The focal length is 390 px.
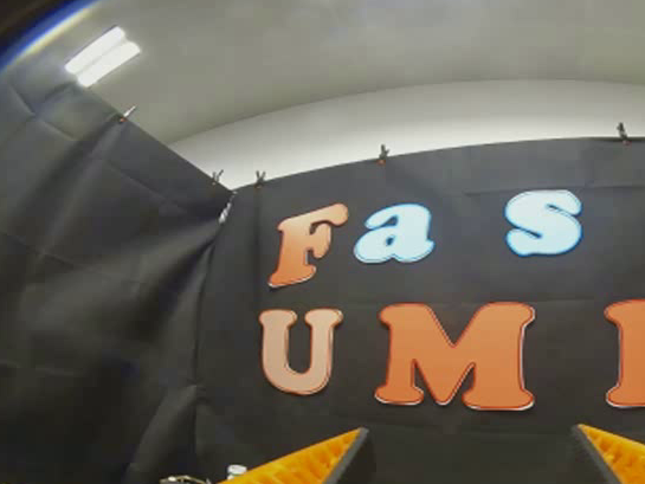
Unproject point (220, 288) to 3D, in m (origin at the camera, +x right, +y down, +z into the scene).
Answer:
(-0.411, 0.187, 1.495)

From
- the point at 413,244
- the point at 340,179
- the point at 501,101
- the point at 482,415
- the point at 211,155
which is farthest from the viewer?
the point at 211,155

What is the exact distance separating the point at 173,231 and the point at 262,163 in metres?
0.852

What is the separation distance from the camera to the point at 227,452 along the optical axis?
1165 millimetres

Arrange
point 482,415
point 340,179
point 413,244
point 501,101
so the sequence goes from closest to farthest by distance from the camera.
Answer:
point 482,415, point 413,244, point 340,179, point 501,101

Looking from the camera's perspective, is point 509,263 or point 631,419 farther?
point 509,263

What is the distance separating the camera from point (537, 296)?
0.806 m

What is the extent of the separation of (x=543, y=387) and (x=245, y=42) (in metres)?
2.488

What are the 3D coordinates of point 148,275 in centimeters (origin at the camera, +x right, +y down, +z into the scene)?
(-69.3, 11.0, 139.9)

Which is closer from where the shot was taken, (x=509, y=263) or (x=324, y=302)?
(x=509, y=263)

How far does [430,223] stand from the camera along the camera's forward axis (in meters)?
1.080

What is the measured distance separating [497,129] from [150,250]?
5.411 feet

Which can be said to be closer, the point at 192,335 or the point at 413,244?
the point at 413,244

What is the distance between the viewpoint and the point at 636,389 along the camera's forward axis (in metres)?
0.571

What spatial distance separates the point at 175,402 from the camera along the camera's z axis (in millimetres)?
1315

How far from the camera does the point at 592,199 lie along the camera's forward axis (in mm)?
841

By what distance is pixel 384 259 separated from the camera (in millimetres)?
1109

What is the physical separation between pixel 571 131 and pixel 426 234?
44.83 inches

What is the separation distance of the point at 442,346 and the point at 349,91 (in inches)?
78.00

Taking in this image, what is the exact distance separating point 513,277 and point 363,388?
51.8 centimetres

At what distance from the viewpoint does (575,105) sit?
1615 millimetres

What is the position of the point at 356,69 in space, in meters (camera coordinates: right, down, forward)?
(0.103, -1.193, 2.146)

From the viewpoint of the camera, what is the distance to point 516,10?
1533mm
